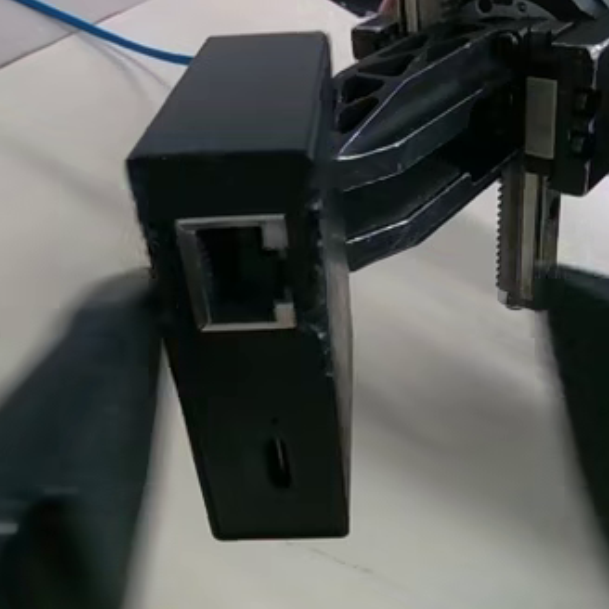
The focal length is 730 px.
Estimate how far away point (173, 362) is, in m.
0.10
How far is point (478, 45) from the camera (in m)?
0.15
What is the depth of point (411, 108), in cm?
13.2
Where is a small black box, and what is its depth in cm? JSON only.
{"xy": [229, 169], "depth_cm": 8.2}
